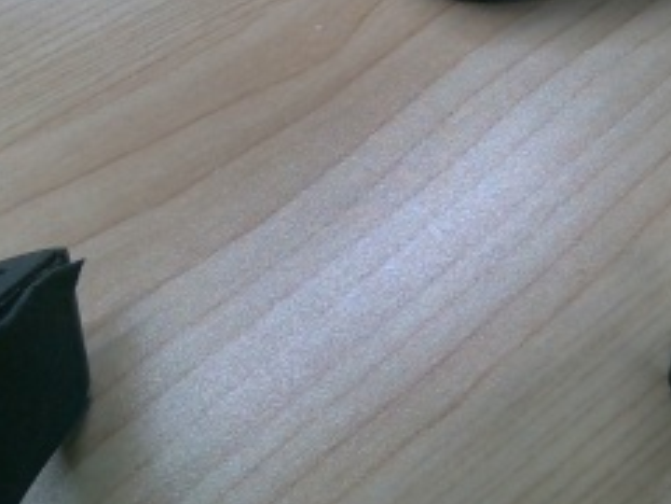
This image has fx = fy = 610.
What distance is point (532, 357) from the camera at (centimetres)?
10
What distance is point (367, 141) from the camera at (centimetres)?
12
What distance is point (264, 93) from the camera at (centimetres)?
12
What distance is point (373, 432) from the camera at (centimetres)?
9
